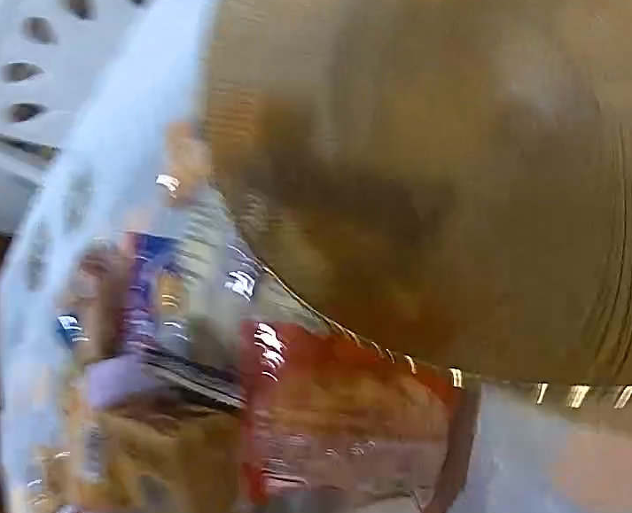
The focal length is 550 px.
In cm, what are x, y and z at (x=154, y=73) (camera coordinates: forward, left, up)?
(44.2, 13.2, 16.3)

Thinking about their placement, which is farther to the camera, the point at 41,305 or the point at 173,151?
the point at 41,305

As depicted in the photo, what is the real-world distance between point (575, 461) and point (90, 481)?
0.787 feet

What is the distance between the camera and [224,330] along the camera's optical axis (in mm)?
207

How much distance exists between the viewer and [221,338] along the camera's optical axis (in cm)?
21.0

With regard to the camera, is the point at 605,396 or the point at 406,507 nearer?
the point at 605,396

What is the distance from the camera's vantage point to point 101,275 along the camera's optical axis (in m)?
0.331

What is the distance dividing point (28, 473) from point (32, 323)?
17.3 cm

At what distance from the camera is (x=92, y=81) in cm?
64.9

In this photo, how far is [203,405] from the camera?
0.759 ft

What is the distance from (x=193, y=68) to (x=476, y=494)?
13.69 inches

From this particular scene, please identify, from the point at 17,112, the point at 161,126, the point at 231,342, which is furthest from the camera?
the point at 17,112

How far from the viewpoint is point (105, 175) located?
1.545 ft

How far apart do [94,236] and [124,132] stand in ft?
0.319

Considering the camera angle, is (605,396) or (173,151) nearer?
(605,396)

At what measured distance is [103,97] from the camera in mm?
521

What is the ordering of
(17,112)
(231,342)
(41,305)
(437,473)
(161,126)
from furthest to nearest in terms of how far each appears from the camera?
(17,112), (41,305), (161,126), (231,342), (437,473)

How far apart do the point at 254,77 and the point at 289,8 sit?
36 millimetres

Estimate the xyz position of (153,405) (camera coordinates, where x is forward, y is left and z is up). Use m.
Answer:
(0.241, 0.075, -0.068)

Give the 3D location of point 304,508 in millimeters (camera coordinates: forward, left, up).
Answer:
(221, 4, -109)

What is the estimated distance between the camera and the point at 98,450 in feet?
0.840

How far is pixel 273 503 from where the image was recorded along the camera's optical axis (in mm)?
233
